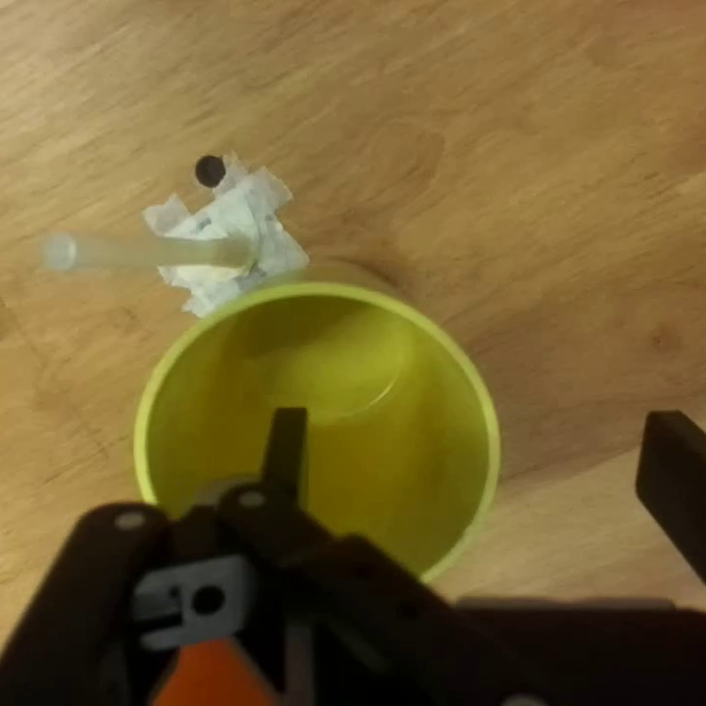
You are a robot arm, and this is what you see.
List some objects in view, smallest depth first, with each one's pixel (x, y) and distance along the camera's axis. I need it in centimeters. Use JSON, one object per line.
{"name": "translucent plastic tube", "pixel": [65, 251], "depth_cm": 12.8}
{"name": "yellow cup", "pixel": [403, 449], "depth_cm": 20.8}

